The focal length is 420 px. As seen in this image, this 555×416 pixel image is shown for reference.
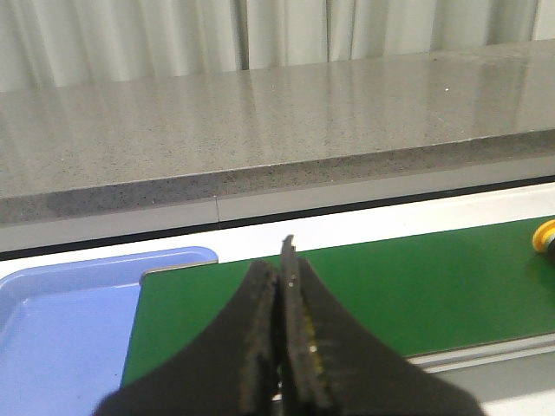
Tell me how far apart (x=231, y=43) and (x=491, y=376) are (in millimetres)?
987

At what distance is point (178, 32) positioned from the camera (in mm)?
1096

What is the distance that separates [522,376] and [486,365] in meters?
0.041

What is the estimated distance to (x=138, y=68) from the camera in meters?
1.144

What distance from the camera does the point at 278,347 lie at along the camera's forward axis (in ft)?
0.329

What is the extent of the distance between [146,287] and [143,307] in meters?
0.027

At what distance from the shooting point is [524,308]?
359 millimetres

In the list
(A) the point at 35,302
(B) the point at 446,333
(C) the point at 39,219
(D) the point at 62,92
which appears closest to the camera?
(B) the point at 446,333

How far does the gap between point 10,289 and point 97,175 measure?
178 mm

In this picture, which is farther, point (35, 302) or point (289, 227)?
point (289, 227)

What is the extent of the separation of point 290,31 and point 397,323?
0.963 m

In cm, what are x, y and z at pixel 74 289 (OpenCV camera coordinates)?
(-24.7, 12.3, 52.0)

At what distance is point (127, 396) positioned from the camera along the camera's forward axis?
0.062 metres

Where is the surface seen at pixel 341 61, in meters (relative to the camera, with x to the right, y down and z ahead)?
(0.176, -0.355, 1.194)

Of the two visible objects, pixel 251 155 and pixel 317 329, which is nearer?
pixel 317 329

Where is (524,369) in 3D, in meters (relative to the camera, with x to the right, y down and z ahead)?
(0.217, 0.160, 0.378)

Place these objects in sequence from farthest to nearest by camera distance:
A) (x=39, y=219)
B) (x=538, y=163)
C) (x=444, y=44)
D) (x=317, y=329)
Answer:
(x=444, y=44)
(x=538, y=163)
(x=39, y=219)
(x=317, y=329)

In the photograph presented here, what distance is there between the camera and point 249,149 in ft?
2.139

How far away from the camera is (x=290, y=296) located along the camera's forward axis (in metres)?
0.097

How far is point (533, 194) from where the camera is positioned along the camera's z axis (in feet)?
2.158

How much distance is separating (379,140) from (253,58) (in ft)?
2.074

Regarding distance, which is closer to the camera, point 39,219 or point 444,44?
point 39,219

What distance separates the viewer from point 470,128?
0.661 meters
